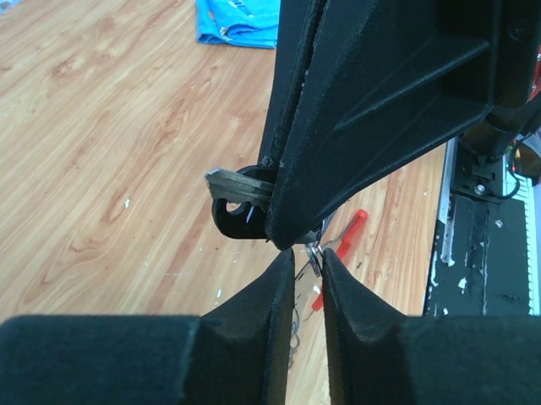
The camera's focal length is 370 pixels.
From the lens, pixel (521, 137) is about 52.6 cm away.
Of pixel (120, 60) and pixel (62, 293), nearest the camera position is pixel (62, 293).
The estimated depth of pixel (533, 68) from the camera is 9.5 cm.
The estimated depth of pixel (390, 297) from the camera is 38.7 cm.
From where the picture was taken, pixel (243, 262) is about 40.1 cm away.
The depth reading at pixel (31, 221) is 41.6 cm.
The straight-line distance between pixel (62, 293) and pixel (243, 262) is 17.8 cm.
